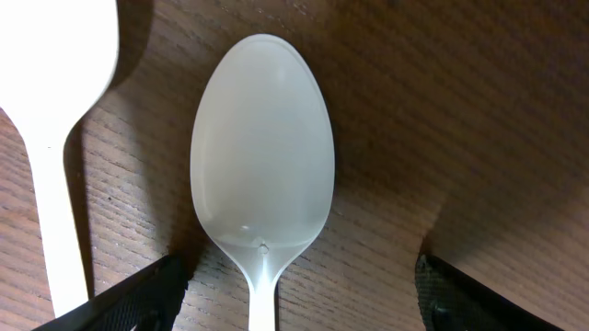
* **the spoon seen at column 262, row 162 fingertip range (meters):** 0.041
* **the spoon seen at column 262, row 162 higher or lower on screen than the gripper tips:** higher
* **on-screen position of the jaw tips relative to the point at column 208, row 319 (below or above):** above
